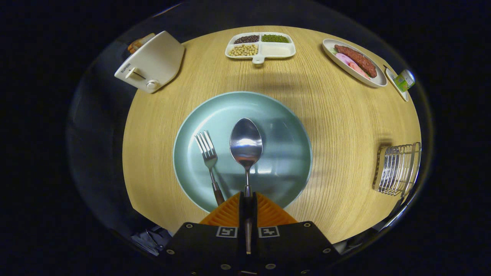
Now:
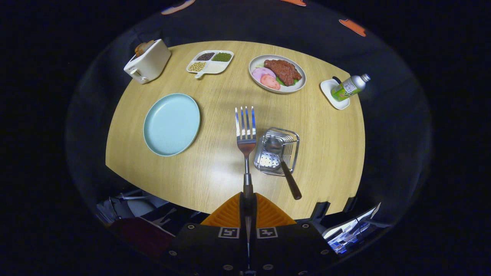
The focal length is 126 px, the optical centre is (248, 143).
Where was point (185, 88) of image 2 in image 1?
[237, 83]
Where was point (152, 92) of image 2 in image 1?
[171, 101]
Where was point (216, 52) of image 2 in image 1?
[259, 34]
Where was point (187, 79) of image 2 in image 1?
[232, 70]
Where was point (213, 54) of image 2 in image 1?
[257, 36]
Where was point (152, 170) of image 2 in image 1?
hidden
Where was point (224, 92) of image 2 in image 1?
[317, 86]
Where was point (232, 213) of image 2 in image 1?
on the gripper
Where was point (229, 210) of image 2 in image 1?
on the gripper
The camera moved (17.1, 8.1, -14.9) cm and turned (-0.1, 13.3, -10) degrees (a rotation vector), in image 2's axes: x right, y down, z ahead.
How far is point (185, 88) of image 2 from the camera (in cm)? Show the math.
In image 1: (237, 83)
Lens distortion: too large to triangulate
Depth by eye ≈ 35.0 cm
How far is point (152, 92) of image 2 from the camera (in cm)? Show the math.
In image 1: (171, 101)
Lens distortion: too large to triangulate
Depth by eye ≈ 33.9 cm
